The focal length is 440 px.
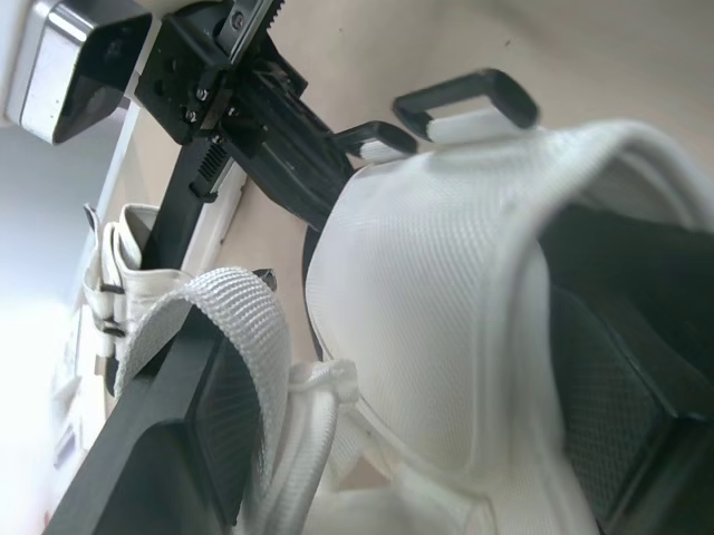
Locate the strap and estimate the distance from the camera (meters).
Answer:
(241, 317), 0.067 meters

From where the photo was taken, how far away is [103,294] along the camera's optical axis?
346 mm

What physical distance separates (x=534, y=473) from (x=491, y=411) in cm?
1.3

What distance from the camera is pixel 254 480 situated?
0.065m

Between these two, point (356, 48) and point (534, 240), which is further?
point (356, 48)

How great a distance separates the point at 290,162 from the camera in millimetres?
166

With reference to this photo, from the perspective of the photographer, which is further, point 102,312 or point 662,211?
point 102,312

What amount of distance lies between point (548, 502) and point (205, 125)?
0.161 meters

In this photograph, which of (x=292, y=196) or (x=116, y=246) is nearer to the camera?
(x=292, y=196)

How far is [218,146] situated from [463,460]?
17.6 centimetres

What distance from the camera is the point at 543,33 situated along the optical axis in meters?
0.173

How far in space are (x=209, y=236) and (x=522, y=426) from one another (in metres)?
0.326

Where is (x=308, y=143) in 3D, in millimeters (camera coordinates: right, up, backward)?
(-19, 46, -164)

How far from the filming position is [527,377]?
71 mm

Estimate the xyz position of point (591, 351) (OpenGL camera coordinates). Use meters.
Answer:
(0.035, -0.013, -0.066)

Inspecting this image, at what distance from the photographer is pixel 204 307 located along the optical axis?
0.067 m

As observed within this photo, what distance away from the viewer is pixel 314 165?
0.163m

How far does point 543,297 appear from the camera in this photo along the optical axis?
0.071 m
